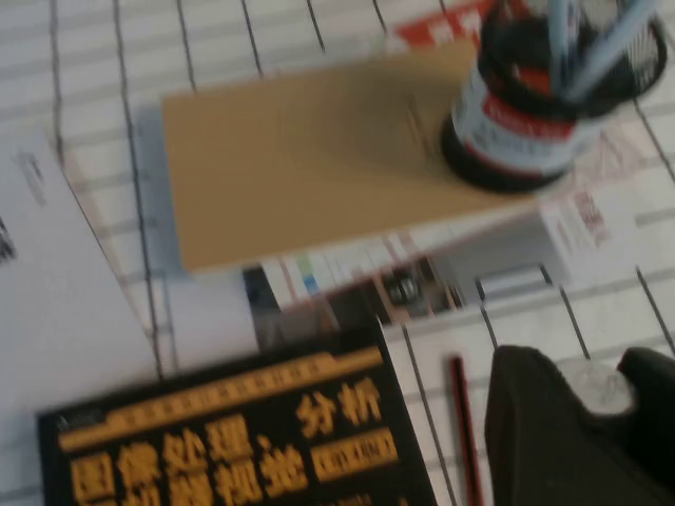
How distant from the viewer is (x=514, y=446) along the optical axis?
0.268 ft

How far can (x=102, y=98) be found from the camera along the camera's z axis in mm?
433

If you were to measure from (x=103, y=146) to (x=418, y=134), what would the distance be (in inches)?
7.97

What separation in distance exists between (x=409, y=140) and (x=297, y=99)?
0.075 metres

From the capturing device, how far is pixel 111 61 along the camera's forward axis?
17.56 inches

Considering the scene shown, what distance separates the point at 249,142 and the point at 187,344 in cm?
12.5

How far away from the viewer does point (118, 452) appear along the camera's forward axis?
1.014 feet

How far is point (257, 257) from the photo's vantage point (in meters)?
0.357

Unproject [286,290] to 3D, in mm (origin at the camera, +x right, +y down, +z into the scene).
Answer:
(-25, 16, 354)

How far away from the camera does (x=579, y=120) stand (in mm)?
294

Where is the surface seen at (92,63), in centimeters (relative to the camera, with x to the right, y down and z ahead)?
(-16.6, -13.7, 44.6)

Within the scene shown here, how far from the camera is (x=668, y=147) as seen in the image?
39.8cm

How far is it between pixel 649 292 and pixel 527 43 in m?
0.160

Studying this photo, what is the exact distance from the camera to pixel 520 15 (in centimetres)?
30.1

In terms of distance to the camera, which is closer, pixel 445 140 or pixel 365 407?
pixel 365 407

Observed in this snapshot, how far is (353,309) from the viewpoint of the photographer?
35.8 cm

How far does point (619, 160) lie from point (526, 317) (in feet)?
0.388

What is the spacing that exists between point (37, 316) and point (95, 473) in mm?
109

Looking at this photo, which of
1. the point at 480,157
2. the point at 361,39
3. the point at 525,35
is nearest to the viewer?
the point at 525,35

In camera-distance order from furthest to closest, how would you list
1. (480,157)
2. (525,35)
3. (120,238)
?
1. (120,238)
2. (480,157)
3. (525,35)

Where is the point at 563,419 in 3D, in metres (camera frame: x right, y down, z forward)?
(0.031, 0.021, 0.086)

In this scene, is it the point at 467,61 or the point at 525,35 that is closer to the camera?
the point at 525,35

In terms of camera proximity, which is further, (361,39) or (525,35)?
(361,39)
